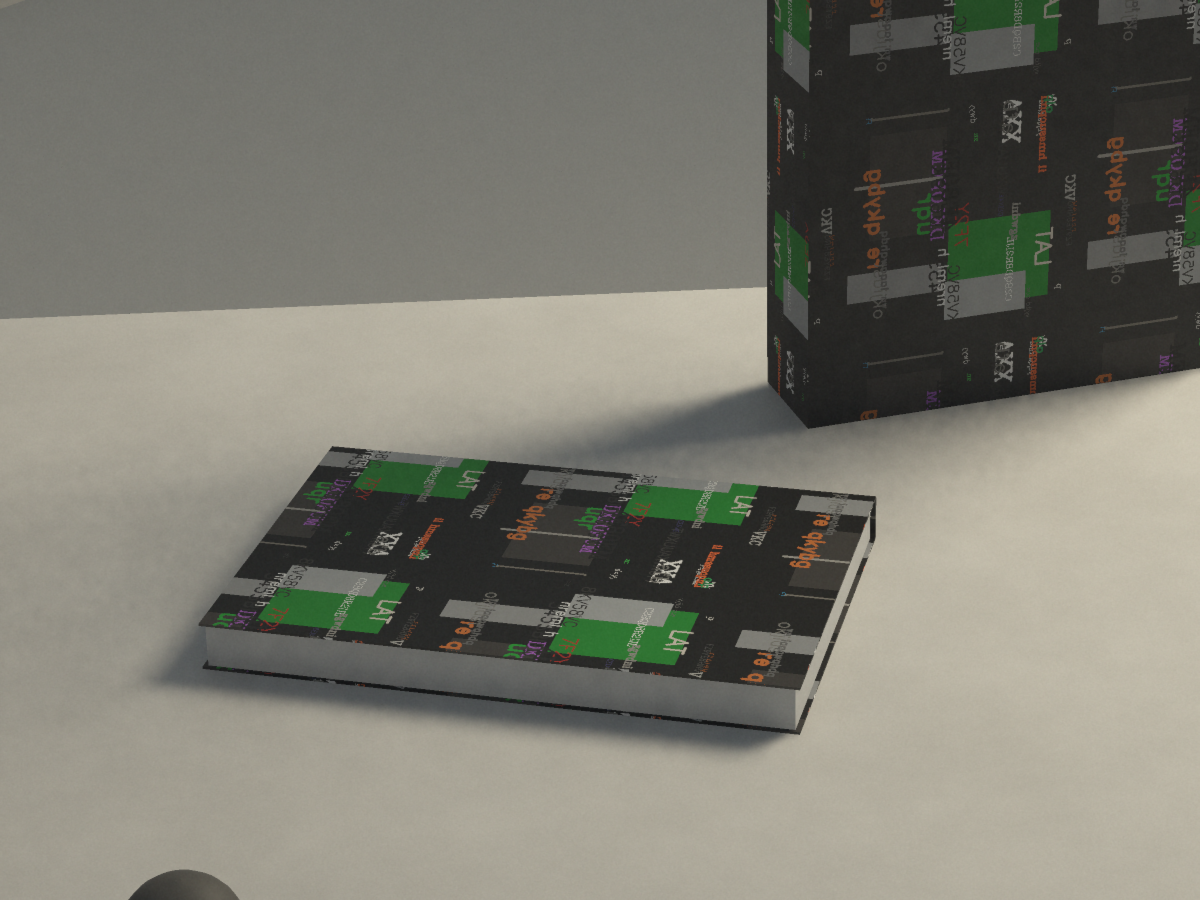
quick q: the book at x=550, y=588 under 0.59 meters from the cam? Nope
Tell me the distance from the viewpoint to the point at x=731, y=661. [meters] Approx. 1.20 meters
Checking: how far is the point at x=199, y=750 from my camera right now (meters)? Approx. 1.19 meters
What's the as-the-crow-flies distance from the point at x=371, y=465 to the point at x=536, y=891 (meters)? Approx. 0.30 meters
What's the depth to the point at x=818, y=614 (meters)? Approx. 1.23 meters
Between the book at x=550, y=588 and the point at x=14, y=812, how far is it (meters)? Approx. 0.23 meters
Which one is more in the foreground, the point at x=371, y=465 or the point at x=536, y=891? The point at x=536, y=891
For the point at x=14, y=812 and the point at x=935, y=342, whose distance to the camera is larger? The point at x=935, y=342
